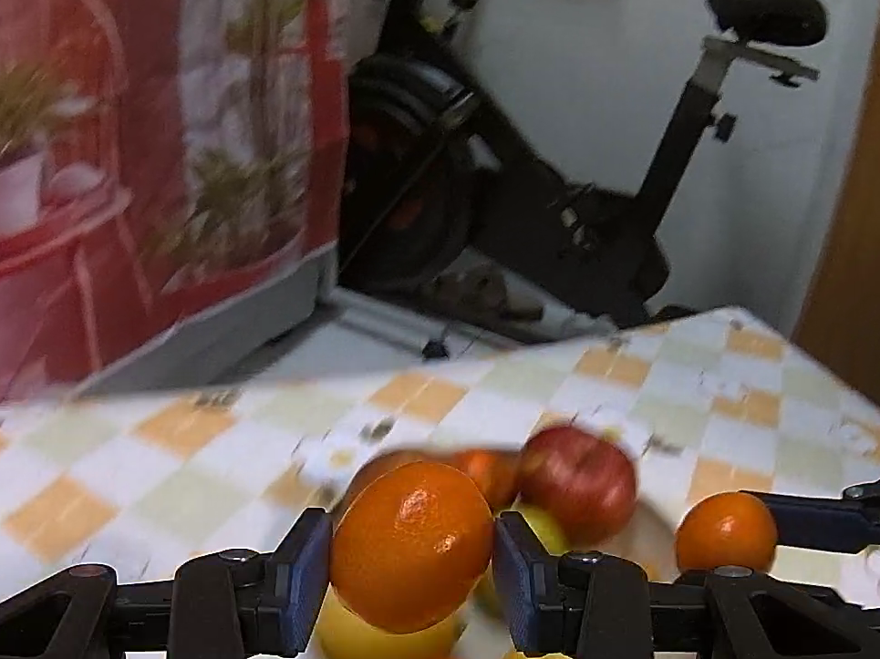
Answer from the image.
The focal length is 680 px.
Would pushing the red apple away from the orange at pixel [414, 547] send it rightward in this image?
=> Yes
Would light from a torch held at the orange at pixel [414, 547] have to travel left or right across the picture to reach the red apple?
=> Right
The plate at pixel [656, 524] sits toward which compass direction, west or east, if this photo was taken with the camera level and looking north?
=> East
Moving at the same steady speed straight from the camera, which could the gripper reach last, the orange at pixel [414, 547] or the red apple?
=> The red apple
